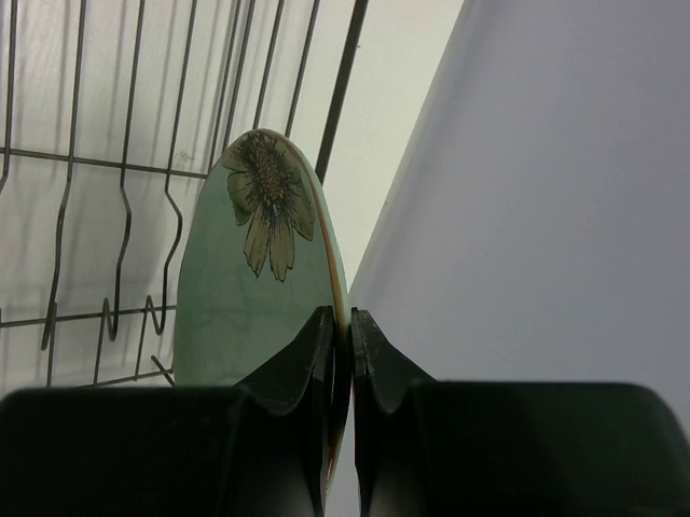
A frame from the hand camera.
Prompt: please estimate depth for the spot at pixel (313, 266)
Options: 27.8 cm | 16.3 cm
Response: 16.3 cm

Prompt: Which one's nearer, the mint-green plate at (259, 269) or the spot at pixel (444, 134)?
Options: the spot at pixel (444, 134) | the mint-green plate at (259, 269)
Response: the mint-green plate at (259, 269)

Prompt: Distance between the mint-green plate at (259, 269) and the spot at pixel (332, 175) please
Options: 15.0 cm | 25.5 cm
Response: 25.5 cm

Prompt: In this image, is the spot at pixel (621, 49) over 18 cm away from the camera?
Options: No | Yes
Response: Yes

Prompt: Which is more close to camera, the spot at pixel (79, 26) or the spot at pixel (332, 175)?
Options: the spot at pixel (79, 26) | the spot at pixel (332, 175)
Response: the spot at pixel (79, 26)

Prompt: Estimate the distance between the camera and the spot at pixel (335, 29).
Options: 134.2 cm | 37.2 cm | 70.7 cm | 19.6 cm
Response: 37.2 cm

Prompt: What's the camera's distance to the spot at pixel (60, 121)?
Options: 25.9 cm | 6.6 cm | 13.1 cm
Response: 25.9 cm

